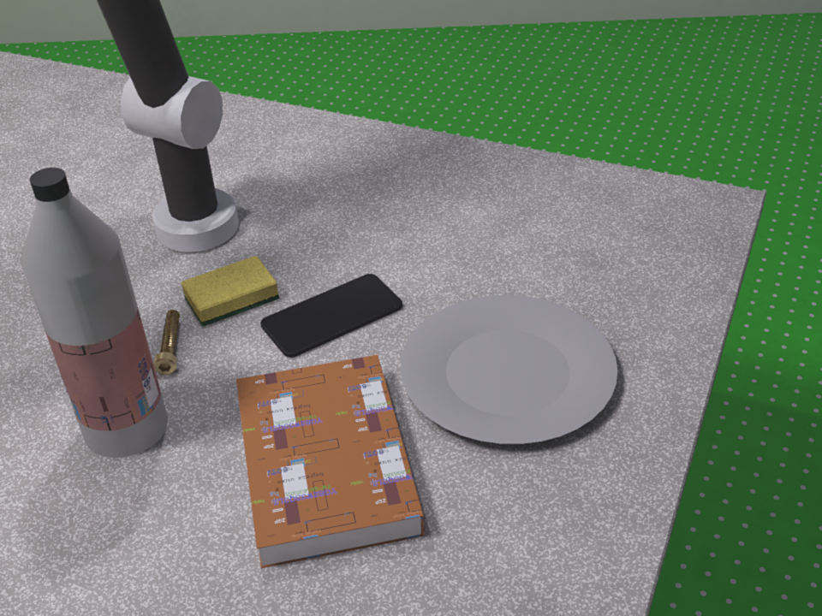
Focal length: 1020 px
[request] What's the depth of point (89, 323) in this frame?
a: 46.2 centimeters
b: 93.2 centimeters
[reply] b
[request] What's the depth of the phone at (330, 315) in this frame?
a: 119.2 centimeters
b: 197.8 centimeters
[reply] a
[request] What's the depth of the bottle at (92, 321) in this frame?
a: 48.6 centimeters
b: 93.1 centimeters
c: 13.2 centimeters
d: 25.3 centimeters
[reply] b
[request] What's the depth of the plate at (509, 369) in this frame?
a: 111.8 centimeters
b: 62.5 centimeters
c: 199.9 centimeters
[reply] a
